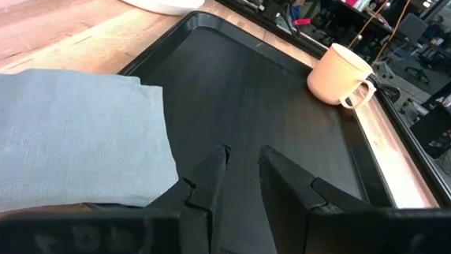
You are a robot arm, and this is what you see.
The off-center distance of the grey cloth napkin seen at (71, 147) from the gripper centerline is 11.9 centimeters left.
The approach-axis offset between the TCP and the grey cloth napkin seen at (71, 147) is 6.7 centimeters.
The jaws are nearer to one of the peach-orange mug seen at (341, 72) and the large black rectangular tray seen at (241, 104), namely the large black rectangular tray.
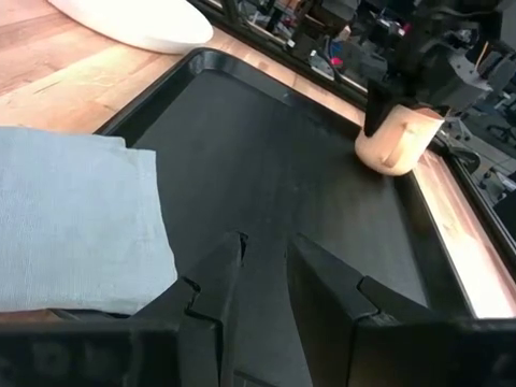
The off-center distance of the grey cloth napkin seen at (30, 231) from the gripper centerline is 12.0 centimeters left.
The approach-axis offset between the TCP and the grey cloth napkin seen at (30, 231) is 6.9 centimeters.
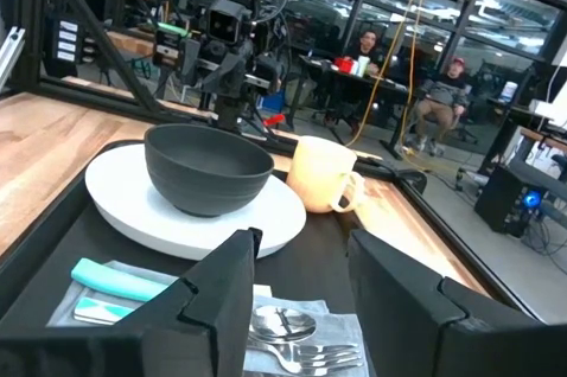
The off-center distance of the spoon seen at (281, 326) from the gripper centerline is 0.4 centimeters left.
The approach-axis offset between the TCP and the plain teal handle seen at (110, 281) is 15.7 centimeters.
